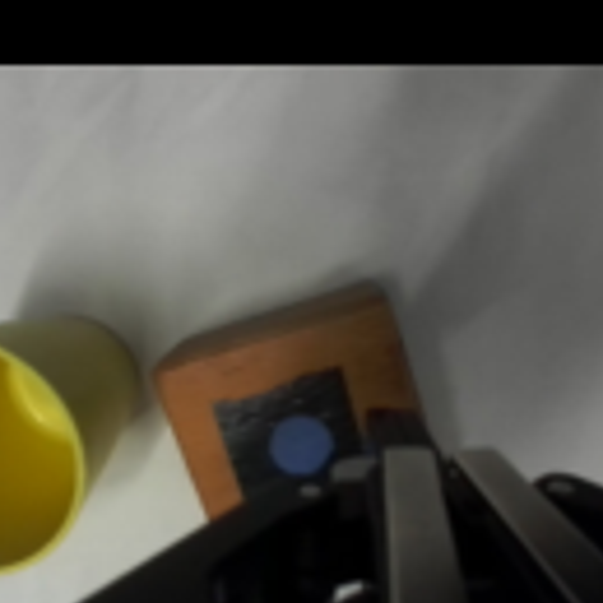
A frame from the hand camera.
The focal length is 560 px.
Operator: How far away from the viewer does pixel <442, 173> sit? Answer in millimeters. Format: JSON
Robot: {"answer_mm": 216}
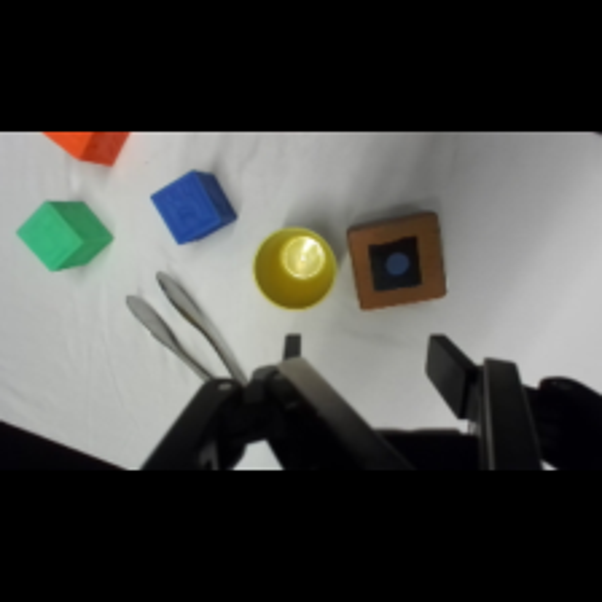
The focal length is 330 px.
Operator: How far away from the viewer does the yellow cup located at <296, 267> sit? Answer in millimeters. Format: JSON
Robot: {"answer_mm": 377}
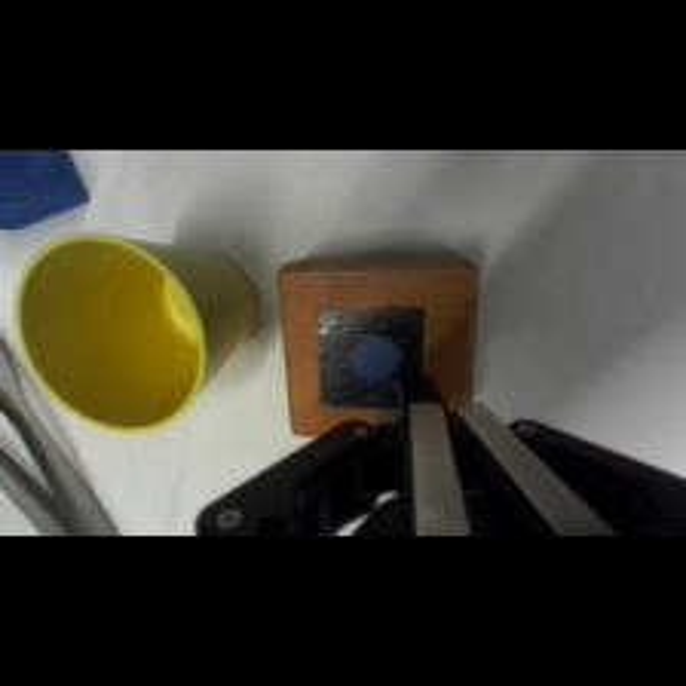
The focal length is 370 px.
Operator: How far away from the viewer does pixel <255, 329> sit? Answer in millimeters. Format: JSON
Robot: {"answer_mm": 211}
